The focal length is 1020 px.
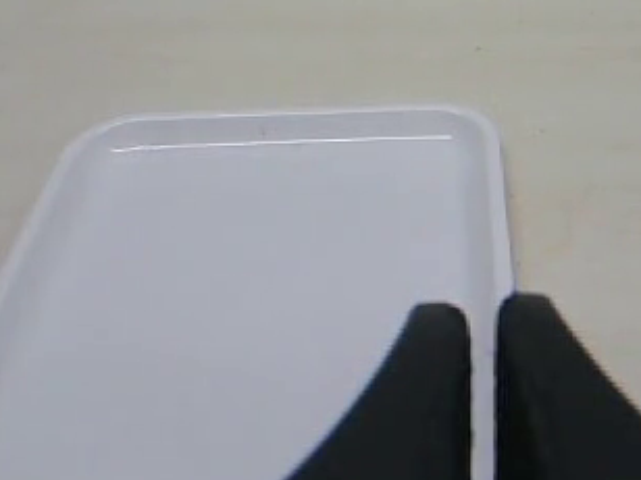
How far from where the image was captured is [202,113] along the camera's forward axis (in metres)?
0.470

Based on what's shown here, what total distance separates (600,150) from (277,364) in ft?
0.560

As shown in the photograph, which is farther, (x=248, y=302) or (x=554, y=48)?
(x=554, y=48)

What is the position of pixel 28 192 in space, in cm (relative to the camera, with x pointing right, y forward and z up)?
(-12.4, 45.8, 2.1)

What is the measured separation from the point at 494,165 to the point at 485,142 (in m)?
0.018

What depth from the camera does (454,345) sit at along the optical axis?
102mm

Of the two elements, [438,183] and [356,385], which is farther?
[438,183]

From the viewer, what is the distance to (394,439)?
8.5cm

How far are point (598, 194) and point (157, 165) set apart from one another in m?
0.192

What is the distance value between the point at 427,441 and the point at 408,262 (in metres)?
0.309

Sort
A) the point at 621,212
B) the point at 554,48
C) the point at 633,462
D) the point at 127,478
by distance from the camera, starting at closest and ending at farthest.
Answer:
the point at 633,462, the point at 127,478, the point at 621,212, the point at 554,48

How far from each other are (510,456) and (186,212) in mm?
342

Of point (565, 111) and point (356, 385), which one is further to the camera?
point (565, 111)

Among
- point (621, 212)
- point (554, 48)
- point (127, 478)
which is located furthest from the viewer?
point (554, 48)

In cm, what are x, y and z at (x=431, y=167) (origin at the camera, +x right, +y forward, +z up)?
(4.7, 43.6, 3.1)

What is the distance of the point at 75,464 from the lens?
34.1 centimetres

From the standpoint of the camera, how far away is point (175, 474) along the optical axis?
33.2 centimetres

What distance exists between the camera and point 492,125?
0.432 meters

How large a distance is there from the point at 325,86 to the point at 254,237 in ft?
0.372

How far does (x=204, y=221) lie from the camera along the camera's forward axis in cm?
42.6

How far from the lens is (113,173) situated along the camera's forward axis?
1.510 ft

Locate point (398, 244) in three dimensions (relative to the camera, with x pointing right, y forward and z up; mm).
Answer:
(30, 401, -2)

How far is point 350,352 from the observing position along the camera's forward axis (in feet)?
1.186
